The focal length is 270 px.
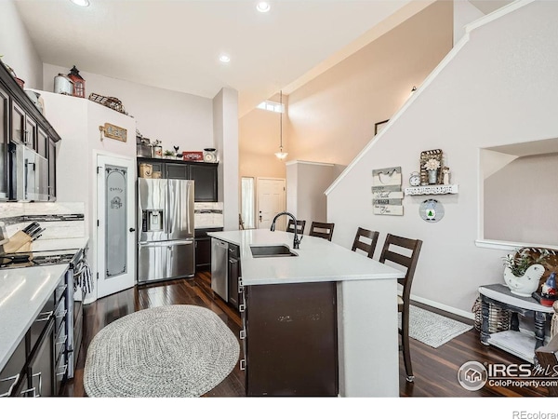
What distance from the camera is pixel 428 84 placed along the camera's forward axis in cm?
348

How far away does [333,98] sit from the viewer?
7652 millimetres

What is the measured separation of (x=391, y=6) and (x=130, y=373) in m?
4.53

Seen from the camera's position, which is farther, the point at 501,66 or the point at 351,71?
the point at 351,71

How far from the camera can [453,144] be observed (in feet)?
10.6

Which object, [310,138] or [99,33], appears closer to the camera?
[99,33]

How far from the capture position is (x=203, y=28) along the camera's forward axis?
11.5 feet

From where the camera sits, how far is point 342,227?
465 centimetres

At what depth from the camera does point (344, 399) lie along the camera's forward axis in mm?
861

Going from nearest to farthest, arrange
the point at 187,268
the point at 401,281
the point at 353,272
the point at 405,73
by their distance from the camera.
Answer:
the point at 353,272 < the point at 401,281 < the point at 187,268 < the point at 405,73

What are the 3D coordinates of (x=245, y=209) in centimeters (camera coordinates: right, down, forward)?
(-102, 2, 796)

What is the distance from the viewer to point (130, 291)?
3.96 m

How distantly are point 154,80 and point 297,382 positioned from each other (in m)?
5.40

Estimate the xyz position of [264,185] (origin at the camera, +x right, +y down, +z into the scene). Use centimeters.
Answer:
(-45, -73, 827)

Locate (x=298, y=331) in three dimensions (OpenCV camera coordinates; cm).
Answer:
(12, 72, 159)

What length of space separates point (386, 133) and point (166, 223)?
3.77 metres

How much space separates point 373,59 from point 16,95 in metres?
7.00

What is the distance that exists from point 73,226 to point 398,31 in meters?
7.44

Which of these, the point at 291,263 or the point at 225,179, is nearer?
the point at 291,263

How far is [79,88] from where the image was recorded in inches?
146

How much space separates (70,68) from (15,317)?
16.2ft

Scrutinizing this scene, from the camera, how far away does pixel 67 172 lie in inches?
137

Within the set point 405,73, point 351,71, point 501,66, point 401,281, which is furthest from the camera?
point 351,71
